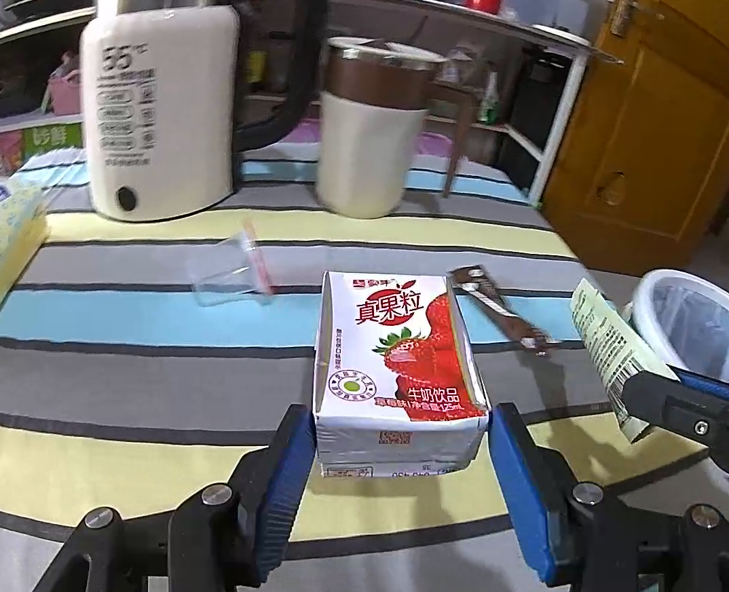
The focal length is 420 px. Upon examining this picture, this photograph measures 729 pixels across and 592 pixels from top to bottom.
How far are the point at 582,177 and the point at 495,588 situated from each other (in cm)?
129.1

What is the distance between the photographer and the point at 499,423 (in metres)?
0.11

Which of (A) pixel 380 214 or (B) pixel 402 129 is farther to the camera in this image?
(A) pixel 380 214

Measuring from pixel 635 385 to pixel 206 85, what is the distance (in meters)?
0.32

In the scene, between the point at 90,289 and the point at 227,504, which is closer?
the point at 227,504

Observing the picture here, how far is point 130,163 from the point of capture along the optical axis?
0.865 ft

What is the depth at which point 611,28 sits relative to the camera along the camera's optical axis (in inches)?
32.80

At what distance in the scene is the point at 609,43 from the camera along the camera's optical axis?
0.87 meters

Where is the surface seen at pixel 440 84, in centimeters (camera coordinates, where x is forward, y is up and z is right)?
(28.1, 15.9, 5.4)

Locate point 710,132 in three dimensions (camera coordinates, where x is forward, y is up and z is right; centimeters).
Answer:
(99.8, 59.1, 118.9)

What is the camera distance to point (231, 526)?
72mm

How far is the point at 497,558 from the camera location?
0.14 meters

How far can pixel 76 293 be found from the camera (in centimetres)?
22.2

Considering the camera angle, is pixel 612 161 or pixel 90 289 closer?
pixel 90 289

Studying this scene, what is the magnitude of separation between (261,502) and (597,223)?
144.9 centimetres

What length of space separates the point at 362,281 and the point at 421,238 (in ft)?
0.58

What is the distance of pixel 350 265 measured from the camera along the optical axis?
28.4 cm

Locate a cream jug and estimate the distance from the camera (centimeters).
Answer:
(371, 134), 28.8 centimeters

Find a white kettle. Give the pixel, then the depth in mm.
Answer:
(160,100), 244 mm
